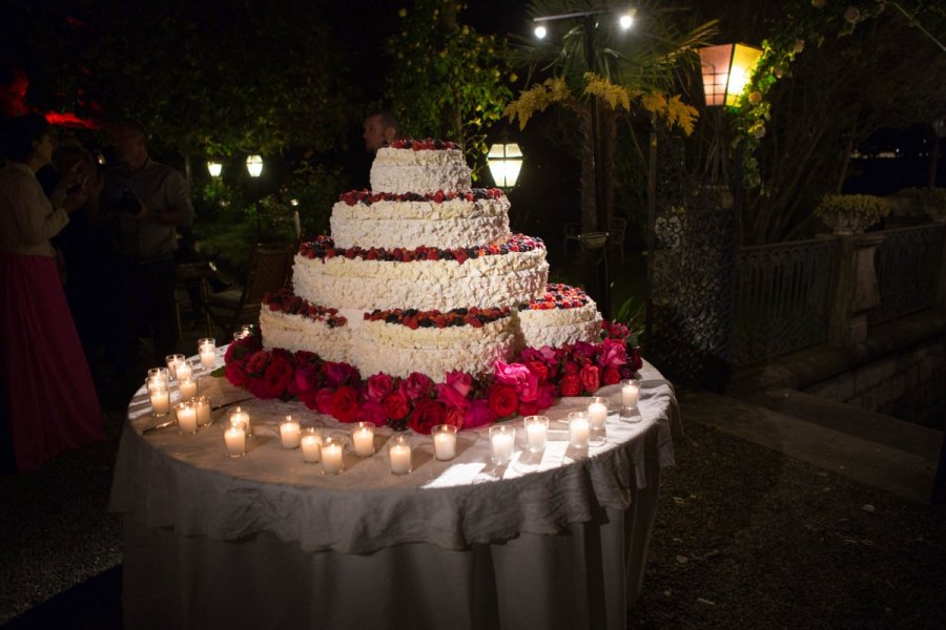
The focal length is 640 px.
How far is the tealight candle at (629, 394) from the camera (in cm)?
314.5
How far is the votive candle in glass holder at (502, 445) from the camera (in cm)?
252.7
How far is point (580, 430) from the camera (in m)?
2.67
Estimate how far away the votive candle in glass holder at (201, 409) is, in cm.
295.3
